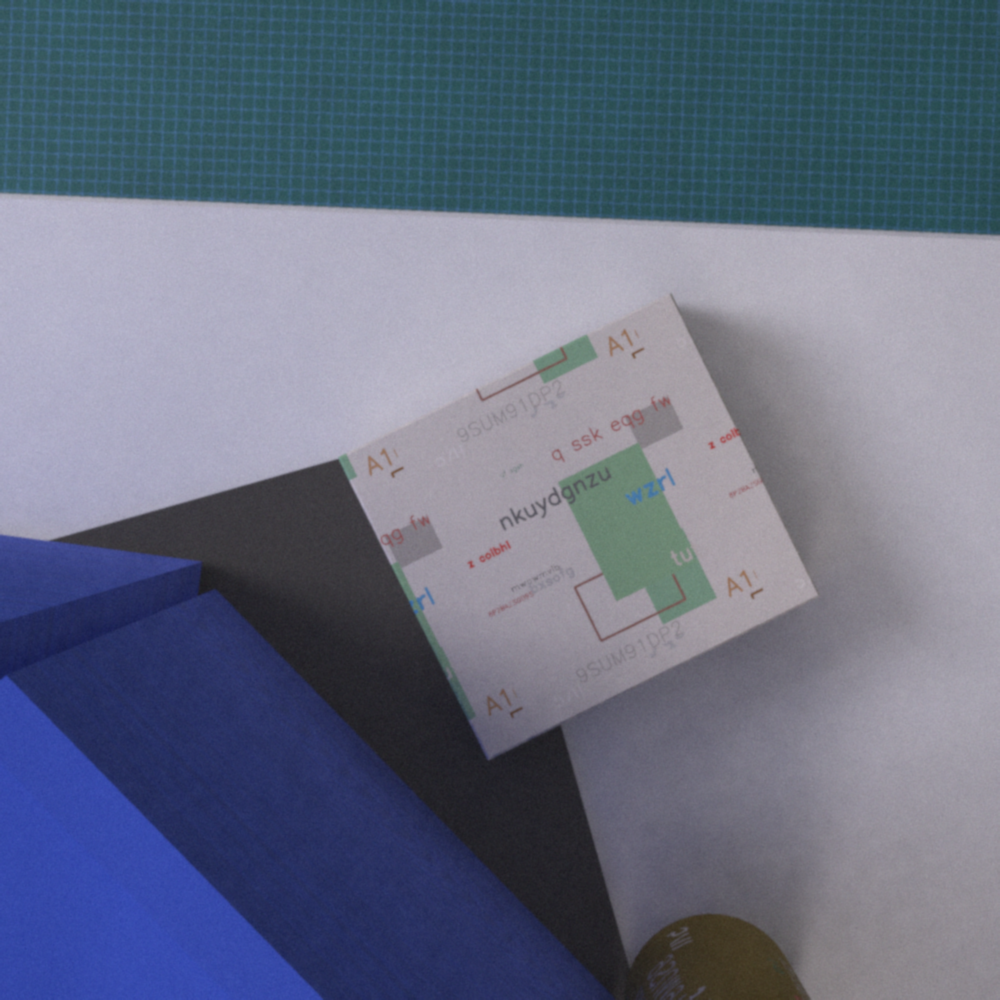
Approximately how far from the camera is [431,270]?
64.3 centimetres

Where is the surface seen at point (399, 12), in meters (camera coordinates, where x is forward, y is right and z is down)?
(1.480, -0.081, -0.395)

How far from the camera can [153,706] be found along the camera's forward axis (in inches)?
17.51

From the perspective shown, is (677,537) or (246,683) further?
(677,537)

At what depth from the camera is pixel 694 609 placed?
24.11 inches

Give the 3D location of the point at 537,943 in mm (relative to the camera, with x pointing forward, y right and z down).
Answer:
(608, 12, 147)

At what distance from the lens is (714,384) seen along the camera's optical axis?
611mm

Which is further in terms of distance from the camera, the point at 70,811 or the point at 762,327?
the point at 762,327

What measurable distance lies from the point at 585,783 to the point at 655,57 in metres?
0.958

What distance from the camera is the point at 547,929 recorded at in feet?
2.112

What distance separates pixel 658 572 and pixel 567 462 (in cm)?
4.8

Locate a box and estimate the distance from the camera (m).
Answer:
(579, 526), 0.612 m

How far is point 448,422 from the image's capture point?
2.006 ft

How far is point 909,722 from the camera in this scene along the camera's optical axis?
0.645m

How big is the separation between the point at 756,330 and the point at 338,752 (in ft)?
0.681

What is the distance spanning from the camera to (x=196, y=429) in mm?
644

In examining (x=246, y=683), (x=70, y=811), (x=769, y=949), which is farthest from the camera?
(x=769, y=949)

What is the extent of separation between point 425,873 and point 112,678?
0.499 feet
